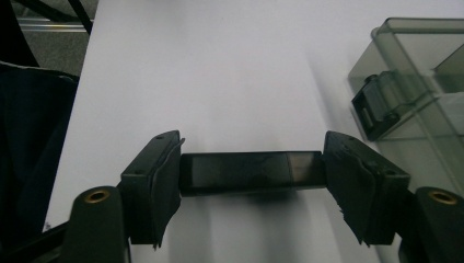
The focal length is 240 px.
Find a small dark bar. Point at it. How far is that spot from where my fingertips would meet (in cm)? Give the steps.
Where the fingertips would meet: at (250, 145), depth ≈ 11.2 cm
Small dark bar: at (248, 171), depth ≈ 8.6 cm
Forward = object depth - fingertip depth = 8.6 - 11.2 = -2.6 cm
Right of the fingertips ≈ -0.3 cm
Down from the fingertips ≈ 0.8 cm
Straight-line distance = √(forward² + right² + down²) = √((-2.6)² + (-0.3)² + 0.8²) = 2.7 cm
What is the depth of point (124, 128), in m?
0.125
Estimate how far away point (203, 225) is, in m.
0.106
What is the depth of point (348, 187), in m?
0.073
